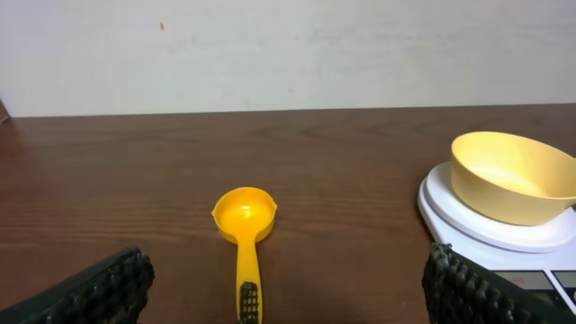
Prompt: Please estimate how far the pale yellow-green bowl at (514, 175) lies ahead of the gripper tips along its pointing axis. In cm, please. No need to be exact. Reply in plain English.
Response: The axial distance from the jaws to the pale yellow-green bowl at (514, 175) is 21 centimeters.

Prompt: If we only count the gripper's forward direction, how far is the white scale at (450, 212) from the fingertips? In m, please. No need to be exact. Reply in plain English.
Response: The white scale at (450, 212) lies ahead of the gripper tips, along the gripper axis, by 0.17 meters.

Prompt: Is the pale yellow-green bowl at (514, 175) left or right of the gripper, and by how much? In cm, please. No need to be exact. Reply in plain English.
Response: Centering the tool tip on the pale yellow-green bowl at (514, 175) calls for a sideways translation of 25 centimeters to the right.

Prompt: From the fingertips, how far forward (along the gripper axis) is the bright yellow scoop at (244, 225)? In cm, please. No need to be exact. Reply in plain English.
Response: The bright yellow scoop at (244, 225) lies ahead of the gripper tips, along the gripper axis, by 18 centimeters.

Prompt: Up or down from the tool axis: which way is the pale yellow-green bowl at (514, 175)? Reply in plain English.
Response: In the gripper's frame, pointing straight at the pale yellow-green bowl at (514, 175) requires the gripper to move down.

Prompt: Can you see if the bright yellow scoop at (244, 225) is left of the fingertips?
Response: Yes

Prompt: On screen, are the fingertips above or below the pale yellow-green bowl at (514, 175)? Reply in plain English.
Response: In the photo, the fingertips are below the pale yellow-green bowl at (514, 175).

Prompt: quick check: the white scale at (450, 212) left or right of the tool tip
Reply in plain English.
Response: To center on the white scale at (450, 212), the arm must translate right.

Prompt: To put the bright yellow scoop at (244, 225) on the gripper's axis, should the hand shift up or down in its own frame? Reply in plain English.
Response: In the tool frame, the vertical direction toward the bright yellow scoop at (244, 225) is down.

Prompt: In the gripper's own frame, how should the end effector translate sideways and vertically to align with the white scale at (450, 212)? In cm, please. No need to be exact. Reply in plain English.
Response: Aligning the claw with the white scale at (450, 212) in the tool frame takes 16 centimeters to the right and 10 centimeters down.

